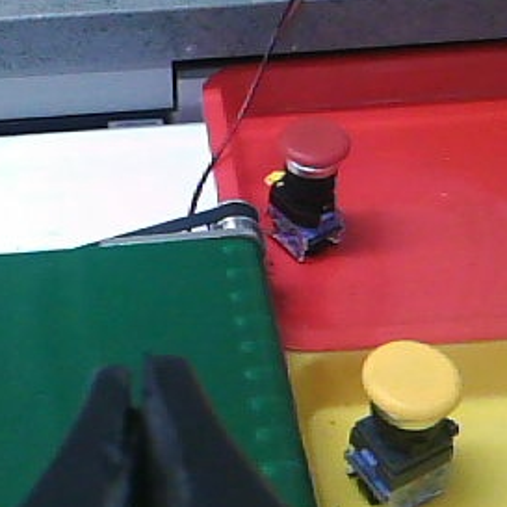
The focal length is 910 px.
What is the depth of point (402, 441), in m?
0.365
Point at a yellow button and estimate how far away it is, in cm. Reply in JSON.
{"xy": [411, 381], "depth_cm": 35.6}
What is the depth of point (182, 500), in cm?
8.3
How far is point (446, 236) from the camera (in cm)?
52.3
